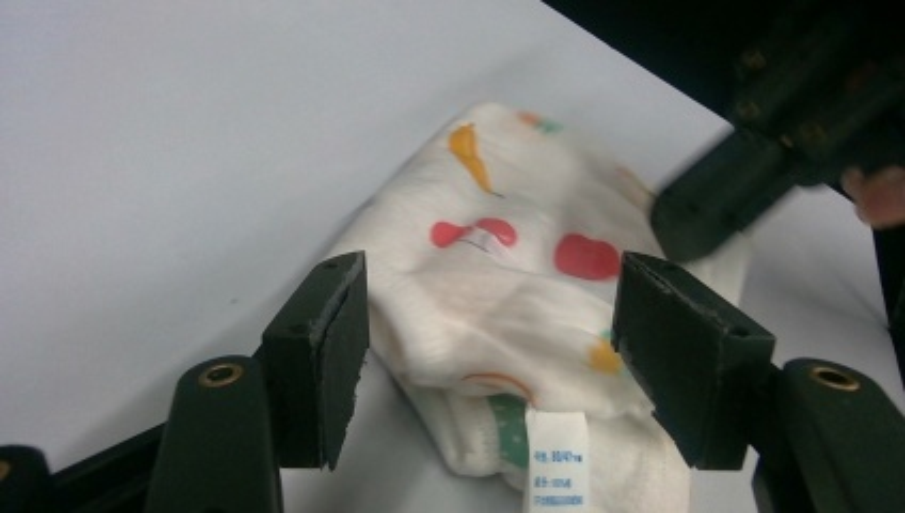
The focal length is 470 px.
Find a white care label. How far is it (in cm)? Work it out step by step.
Pixel: (556, 458)
Edges: (530, 460), (590, 460)
Span in the image = 590 − 530 = 60 px
Actual span ≈ 1.5 cm
Distance from the camera = focal length × actual span ÷ span in the image = 470 × 1.5 ÷ 60 = 11.8 cm
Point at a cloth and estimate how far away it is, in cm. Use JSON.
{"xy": [502, 289], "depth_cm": 13.1}
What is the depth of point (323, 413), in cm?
6.8
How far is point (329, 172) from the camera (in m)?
0.18
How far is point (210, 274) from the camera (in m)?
0.14
